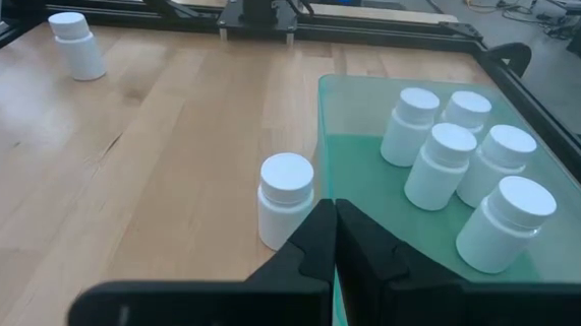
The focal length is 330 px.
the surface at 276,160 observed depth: 226mm.
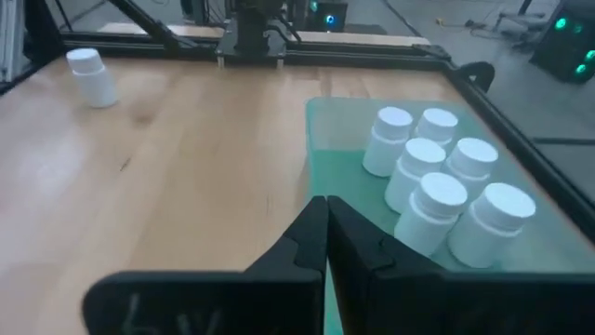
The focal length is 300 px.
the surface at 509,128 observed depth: 402mm.
